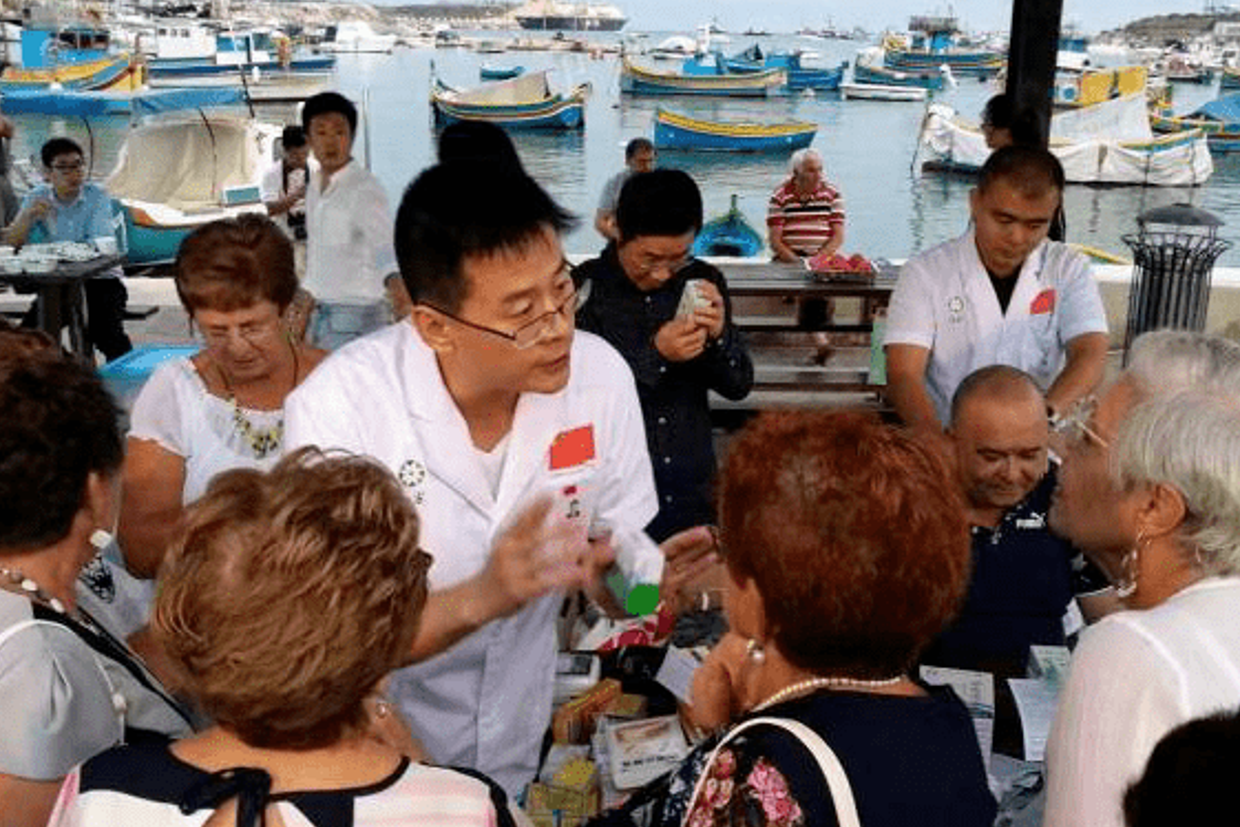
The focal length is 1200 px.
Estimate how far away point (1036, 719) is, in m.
2.420
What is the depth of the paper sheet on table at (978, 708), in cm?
246.1
